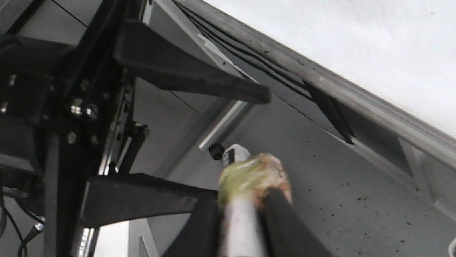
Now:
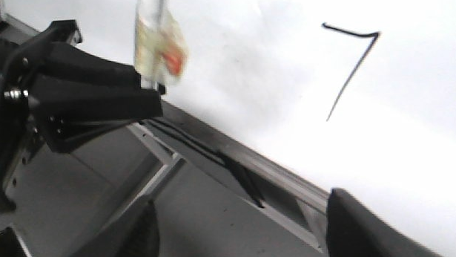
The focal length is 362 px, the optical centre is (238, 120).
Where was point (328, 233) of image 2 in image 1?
on the gripper
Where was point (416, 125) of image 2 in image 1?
out of view
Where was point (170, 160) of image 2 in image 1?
hidden
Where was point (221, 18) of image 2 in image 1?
out of view
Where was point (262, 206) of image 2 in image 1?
[352, 142]
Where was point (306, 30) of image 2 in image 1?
out of view
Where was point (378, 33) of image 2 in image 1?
out of view
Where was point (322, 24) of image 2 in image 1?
out of view
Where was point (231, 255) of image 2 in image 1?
[313, 186]
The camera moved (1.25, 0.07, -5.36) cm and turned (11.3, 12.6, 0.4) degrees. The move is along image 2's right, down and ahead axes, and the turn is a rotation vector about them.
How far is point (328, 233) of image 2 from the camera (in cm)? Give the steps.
In image 1: it moves with the camera, so can't triangulate
Depth by eye ~ 11.1 cm
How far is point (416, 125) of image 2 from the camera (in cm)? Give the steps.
In image 1: out of view, so can't triangulate
Depth by eye ~ 24.0 cm
